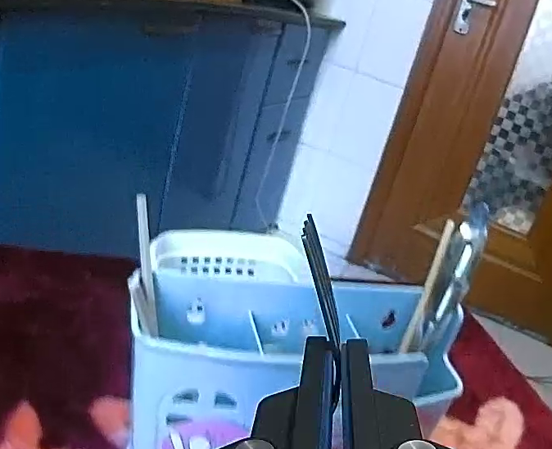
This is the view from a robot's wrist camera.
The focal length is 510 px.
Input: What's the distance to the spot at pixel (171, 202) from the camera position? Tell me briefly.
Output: 1.114 m, roughly.
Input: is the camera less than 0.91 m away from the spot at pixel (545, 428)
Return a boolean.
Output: True
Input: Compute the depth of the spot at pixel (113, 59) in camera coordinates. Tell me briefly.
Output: Maybe 0.739 m.
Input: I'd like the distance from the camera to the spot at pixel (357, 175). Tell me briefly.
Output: That's 1.719 m.
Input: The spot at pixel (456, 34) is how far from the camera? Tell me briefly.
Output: Roughly 1.423 m from the viewpoint.
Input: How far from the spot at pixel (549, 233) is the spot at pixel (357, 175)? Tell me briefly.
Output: 0.690 m
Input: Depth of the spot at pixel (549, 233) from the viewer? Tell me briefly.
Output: Somewhere near 1.499 m.
